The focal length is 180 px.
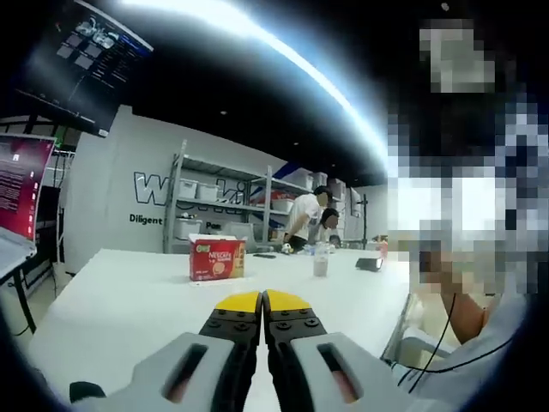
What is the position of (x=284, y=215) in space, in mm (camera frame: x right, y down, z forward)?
(304, 128, 3357)

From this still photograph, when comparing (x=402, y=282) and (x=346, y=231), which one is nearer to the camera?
(x=402, y=282)

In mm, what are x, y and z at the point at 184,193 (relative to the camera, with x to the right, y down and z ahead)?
(-1080, -189, 2173)

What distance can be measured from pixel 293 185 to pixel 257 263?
2.559 meters

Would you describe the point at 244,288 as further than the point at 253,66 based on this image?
No

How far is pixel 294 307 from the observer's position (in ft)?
0.256

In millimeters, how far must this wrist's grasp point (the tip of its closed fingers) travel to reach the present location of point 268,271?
822

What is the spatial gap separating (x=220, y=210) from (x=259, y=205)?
82.4 cm

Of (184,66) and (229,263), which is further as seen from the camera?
(184,66)

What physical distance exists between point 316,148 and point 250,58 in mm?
2548

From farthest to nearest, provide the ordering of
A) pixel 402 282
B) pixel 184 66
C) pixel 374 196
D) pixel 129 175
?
1. pixel 374 196
2. pixel 129 175
3. pixel 184 66
4. pixel 402 282

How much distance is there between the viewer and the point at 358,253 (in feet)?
5.416

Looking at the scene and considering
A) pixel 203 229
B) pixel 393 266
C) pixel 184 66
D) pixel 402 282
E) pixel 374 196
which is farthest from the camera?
pixel 374 196

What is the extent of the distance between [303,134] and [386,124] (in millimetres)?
1591

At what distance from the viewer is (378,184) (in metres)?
5.208

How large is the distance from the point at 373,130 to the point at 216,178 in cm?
298.3

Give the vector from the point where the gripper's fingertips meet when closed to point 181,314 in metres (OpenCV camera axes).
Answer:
(-0.210, 0.211, 0.226)

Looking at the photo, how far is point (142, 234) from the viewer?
7.240ft

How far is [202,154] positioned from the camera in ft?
9.600

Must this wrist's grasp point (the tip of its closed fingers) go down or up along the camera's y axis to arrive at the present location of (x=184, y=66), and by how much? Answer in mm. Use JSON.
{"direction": "up", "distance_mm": 1713}

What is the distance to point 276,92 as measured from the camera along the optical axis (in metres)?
2.078

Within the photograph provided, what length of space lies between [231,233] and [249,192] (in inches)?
45.39

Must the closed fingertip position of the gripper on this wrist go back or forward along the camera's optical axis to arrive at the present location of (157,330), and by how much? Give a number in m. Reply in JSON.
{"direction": "forward", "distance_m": 0.128}

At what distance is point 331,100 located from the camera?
2161mm

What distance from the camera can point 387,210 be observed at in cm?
481.5

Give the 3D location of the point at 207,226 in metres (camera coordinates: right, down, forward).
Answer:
(-1.024, 0.303, 2.919)

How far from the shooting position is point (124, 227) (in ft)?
6.619
